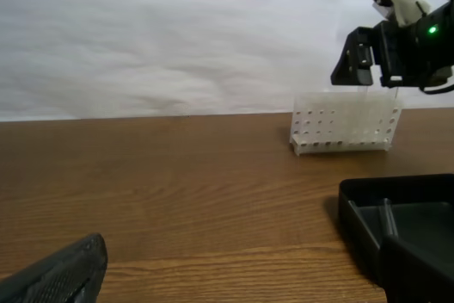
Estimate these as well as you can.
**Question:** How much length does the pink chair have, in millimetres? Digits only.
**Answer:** Pink chair not visible

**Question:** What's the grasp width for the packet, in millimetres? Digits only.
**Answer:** No packet in view

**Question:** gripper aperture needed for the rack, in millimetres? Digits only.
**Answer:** 106

